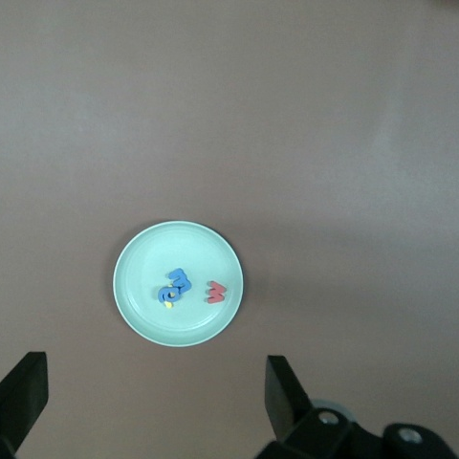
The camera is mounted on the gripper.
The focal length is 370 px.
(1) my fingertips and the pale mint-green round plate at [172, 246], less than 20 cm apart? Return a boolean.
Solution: False
